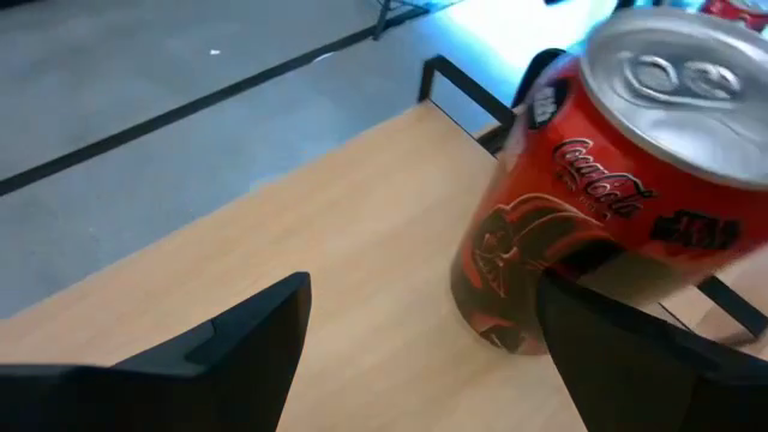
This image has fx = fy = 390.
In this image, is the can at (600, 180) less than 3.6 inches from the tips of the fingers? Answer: yes
